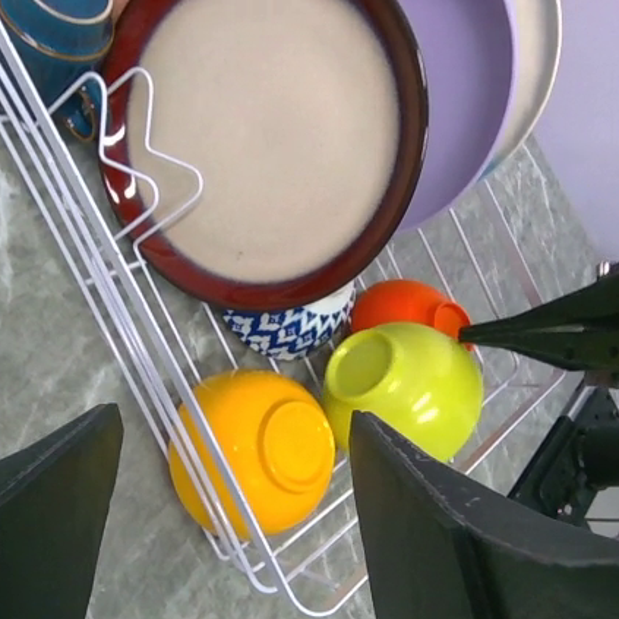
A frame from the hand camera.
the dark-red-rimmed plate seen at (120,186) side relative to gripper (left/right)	left
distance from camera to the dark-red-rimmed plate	36.2 cm
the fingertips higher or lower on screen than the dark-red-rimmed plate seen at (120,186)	lower
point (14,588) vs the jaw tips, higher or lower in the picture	lower
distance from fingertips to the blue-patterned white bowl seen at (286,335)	23.9 cm
